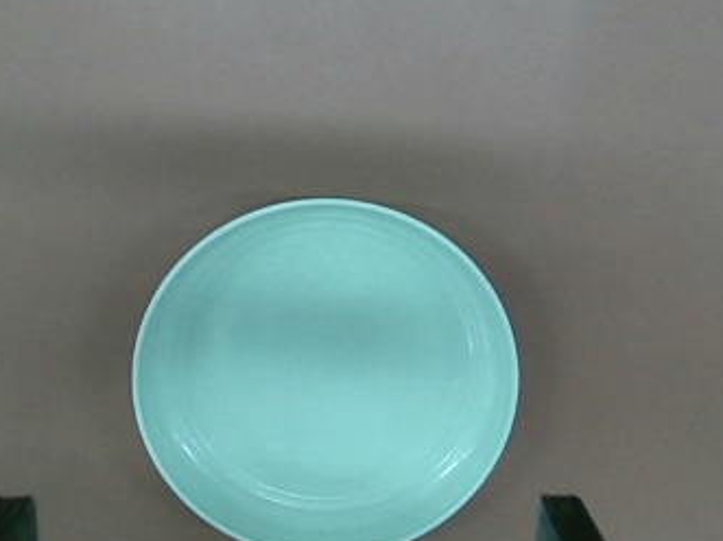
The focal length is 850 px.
the green plate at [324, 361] depth estimate:
45.4 cm
